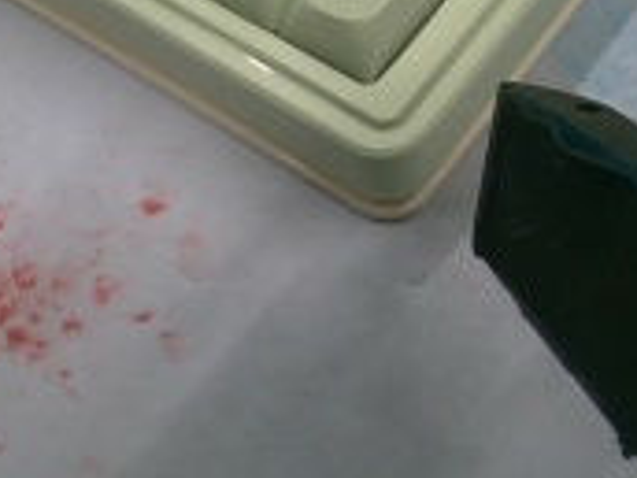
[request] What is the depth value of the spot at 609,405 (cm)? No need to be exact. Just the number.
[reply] 9
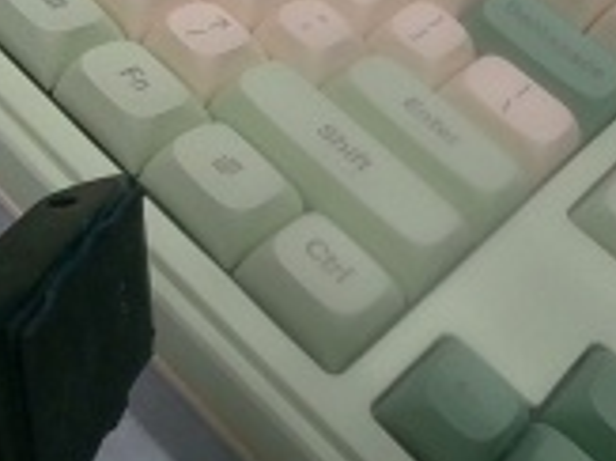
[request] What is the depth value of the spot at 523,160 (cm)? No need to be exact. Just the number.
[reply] 15
